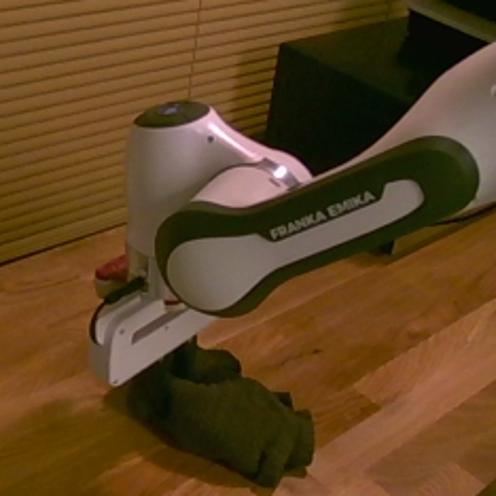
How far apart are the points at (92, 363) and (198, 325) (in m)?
0.12
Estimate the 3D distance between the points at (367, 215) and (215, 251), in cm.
11.7
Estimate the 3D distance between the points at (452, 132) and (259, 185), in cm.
17.0
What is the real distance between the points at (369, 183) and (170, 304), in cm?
28.6
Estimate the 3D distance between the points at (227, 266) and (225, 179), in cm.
9.6
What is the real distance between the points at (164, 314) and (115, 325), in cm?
6.5
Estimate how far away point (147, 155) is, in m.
0.74
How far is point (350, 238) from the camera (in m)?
0.61
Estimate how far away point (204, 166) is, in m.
0.74
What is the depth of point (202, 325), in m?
0.88
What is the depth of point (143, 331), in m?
0.82
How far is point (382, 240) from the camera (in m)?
0.61
